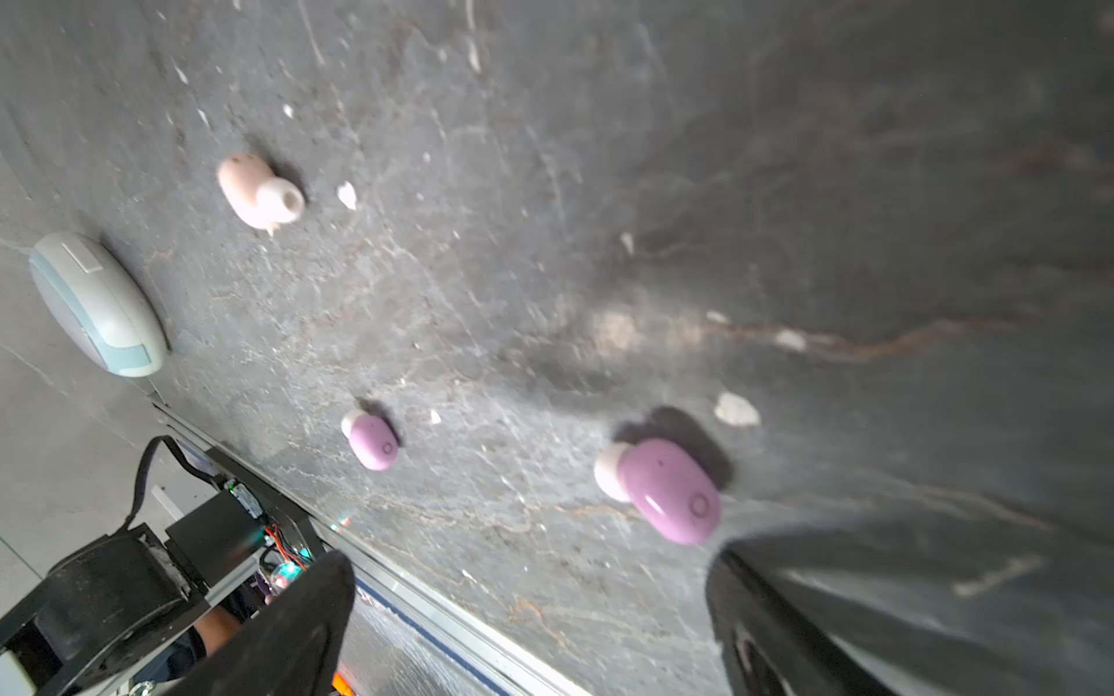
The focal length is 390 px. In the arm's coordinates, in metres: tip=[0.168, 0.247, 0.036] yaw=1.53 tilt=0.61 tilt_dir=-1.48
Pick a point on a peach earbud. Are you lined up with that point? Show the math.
Peach earbud: pixel (259, 193)
Where the gripper would land if lowered straight down: (581, 492)
Error right in the image ≈ -0.107 m
Error up in the image ≈ 0.069 m
Image right, in the arm's axes = (cos(yaw), sin(yaw)) = (cos(1.53), sin(1.53)) = (0.041, 0.999)
Image up, in the arm's axes = (-sin(yaw), cos(yaw)) = (-0.999, 0.041)
Move = error right × image right + error up × image up = -0.107 × (0.041, 0.999) + 0.069 × (-0.999, 0.041) = (-0.073, -0.104) m
Target = tip + move = (0.168, 0.247) + (-0.073, -0.104) = (0.095, 0.143) m
Length of the move = √((-0.073)² + (-0.104)²) = 0.127 m
Lined up (within 0.02 m)? 0.127 ≥ 0.02, so no
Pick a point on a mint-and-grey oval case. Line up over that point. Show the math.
Mint-and-grey oval case: pixel (96, 305)
Where the gripper would land if lowered straight down: (581, 492)
Error right in the image ≈ -0.363 m
Error up in the image ≈ -0.025 m (measured in the arm's xy plane; from this camera angle, the point appears above the landing spot)
Image right, in the arm's axes = (cos(yaw), sin(yaw)) = (cos(1.53), sin(1.53)) = (0.041, 0.999)
Image up, in the arm's axes = (-sin(yaw), cos(yaw)) = (-0.999, 0.041)
Move = error right × image right + error up × image up = -0.363 × (0.041, 0.999) + (-0.025) × (-0.999, 0.041) = (0.010, -0.364) m
Target = tip + move = (0.168, 0.247) + (0.010, -0.364) = (0.178, -0.117) m
Length of the move = √(0.010² + (-0.364)²) = 0.364 m
Lined up already (within 0.02 m)? 0.364 ≥ 0.02, so no
